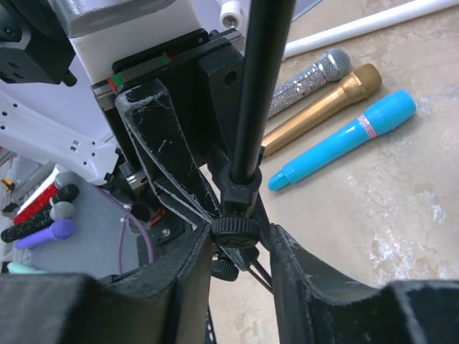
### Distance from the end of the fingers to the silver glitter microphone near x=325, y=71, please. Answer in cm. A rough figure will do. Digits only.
43

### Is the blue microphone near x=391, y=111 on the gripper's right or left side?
right

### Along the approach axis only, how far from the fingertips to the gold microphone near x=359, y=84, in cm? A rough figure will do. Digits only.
33

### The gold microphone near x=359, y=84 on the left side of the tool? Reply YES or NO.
NO

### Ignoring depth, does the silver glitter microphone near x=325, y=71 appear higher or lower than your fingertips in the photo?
higher

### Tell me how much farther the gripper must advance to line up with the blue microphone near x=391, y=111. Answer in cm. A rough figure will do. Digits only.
26

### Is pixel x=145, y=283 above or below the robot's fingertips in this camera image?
below

